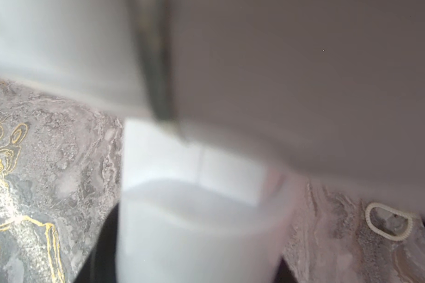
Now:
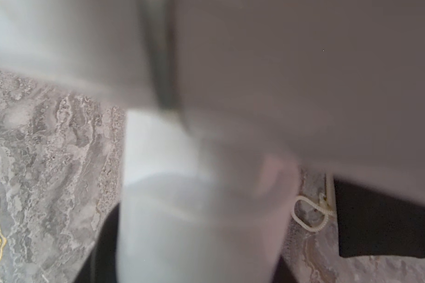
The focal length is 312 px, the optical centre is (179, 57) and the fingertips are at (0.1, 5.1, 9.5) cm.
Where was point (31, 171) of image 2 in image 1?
[89, 235]
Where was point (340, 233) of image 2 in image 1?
out of view
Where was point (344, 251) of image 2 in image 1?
out of view
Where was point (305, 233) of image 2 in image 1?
[390, 244]
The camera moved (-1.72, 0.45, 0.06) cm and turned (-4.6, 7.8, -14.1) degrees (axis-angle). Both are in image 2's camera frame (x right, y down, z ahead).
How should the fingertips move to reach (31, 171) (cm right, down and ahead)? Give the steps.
Same point in image 1: (89, 235)
Lens distortion: small, but non-square pixels can throw off triangulation
Depth by eye ≈ 24.1 cm
Right of the camera ≈ -11.5 cm
Down from the camera ≈ 8.2 cm
From the fingertips = (right, down, depth) − fingertips = (-11.5, 8.2, 24.1) − (0.1, 5.1, 9.5) = (-11.6, 3.1, 14.6) cm
Would the fingertips close on that exact spot? no
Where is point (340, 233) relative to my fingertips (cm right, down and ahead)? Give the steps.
Same point in image 1: out of view, so can't triangulate
Depth by eye ≈ 27.6 cm
Right of the camera ≈ 14.2 cm
Down from the camera ≈ 14.6 cm
From the fingertips = (right, down, depth) − fingertips = (14.2, 14.6, 27.6) − (0.1, 5.1, 9.5) = (14.1, 9.5, 18.1) cm
Would the fingertips close on that exact spot? no
